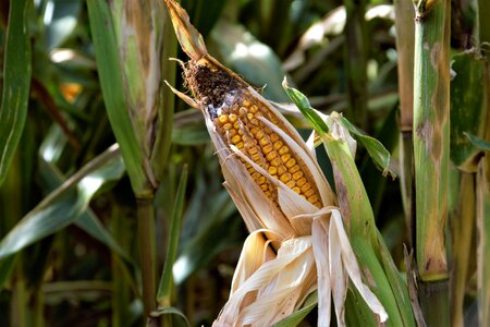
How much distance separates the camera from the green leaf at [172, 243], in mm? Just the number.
1368
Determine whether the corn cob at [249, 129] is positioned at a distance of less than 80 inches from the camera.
Yes.
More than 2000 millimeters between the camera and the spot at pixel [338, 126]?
No.
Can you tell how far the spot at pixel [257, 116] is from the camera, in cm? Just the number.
117.2
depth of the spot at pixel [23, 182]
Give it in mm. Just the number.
1754
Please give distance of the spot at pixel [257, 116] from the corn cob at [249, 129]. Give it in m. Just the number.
0.015
